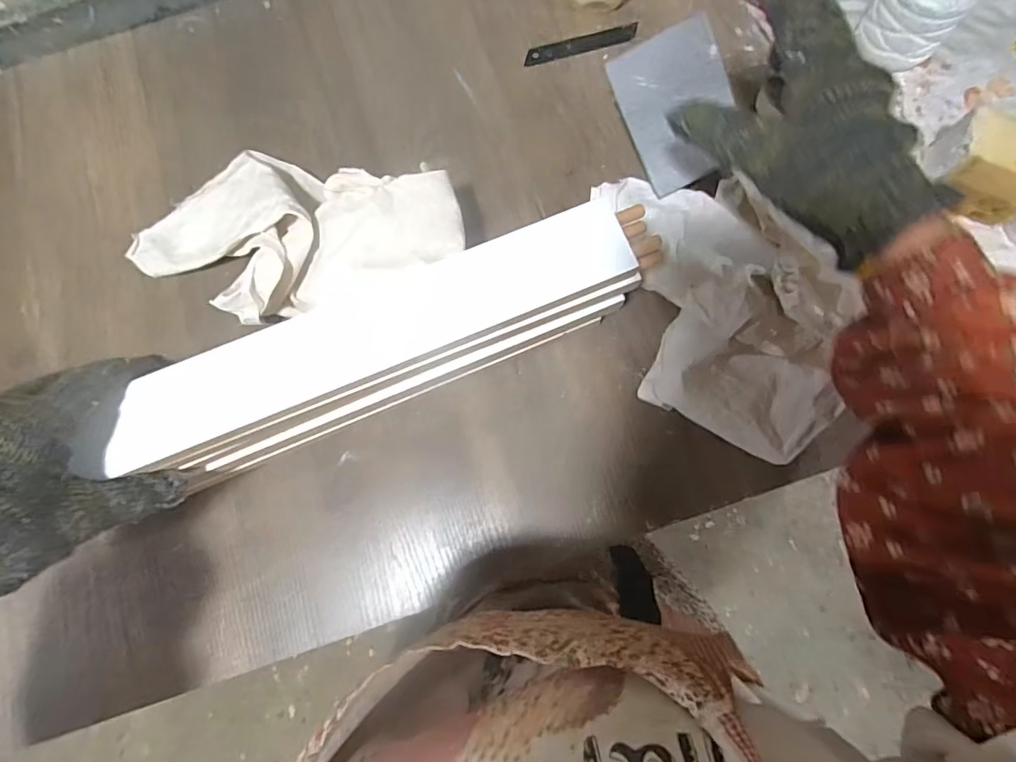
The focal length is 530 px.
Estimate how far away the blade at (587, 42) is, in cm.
44.1
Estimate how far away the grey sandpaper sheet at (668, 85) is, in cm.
36.0
